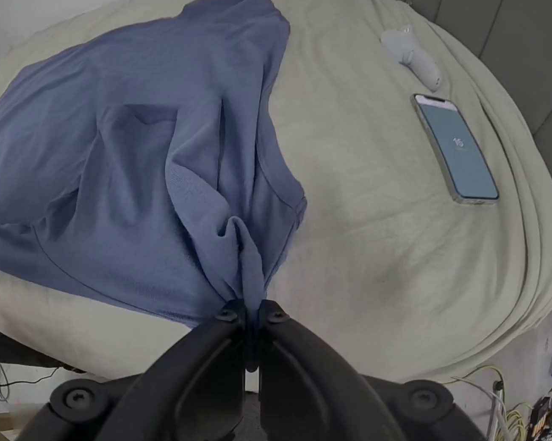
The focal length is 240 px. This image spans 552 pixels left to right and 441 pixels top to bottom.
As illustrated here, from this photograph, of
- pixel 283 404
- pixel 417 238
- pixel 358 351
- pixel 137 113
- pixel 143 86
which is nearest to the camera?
pixel 283 404

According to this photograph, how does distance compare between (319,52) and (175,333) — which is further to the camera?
(319,52)

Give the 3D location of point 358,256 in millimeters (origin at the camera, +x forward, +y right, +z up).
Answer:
(159, 57, -25)

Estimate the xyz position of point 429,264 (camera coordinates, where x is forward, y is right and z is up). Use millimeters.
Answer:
(158, 116, -35)

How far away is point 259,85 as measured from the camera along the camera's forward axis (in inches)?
8.39

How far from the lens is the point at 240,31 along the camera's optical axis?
26.6cm

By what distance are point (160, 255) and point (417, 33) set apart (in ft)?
1.668

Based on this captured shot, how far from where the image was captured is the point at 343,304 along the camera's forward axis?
5.79 inches

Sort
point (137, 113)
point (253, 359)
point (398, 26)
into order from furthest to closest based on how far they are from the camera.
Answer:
point (398, 26), point (137, 113), point (253, 359)

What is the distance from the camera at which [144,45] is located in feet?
0.865

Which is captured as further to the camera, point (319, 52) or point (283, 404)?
point (319, 52)

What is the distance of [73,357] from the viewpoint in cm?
12.8

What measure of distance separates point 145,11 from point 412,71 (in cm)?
60.1

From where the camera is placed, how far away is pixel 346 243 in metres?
0.163

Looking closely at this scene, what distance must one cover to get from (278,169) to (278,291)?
0.291 ft

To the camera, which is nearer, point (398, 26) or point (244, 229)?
point (244, 229)

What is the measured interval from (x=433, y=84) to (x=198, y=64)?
297mm

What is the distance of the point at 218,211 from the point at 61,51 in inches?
23.62

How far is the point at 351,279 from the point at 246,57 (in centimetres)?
25.7

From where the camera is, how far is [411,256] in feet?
0.525

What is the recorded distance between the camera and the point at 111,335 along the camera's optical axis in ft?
0.452

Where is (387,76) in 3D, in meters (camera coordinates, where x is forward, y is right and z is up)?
(0.247, 0.145, 0.175)

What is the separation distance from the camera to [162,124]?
19.9 centimetres
